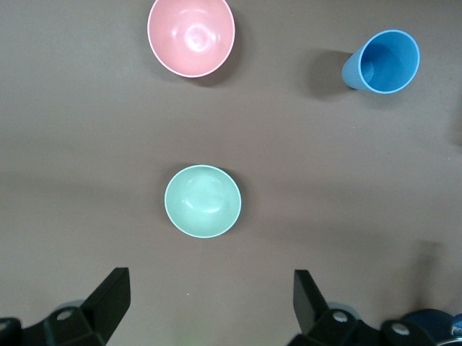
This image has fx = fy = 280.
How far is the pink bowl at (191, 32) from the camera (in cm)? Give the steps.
True size ≈ 13.2 cm
Edge pixels: (149, 38), (233, 38)
Apparent size = 233 − 149 = 84 px
Distance = focal length × true size ÷ apparent size = 280 × 13.2 ÷ 84 = 44.0 cm
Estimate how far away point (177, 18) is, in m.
0.45
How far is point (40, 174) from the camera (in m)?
0.55
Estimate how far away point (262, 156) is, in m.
0.52
